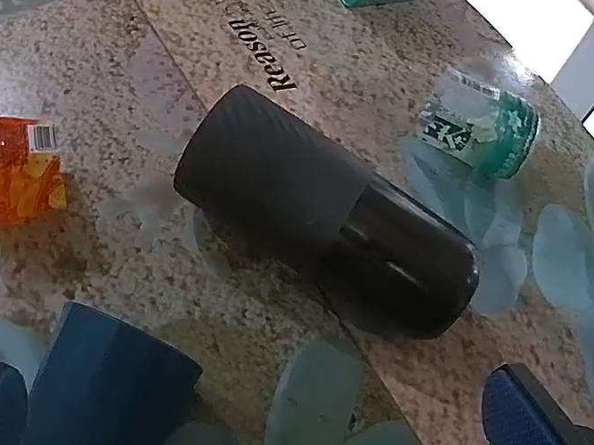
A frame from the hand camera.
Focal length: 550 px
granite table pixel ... (133, 66)
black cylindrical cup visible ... YES.
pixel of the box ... No box visible.
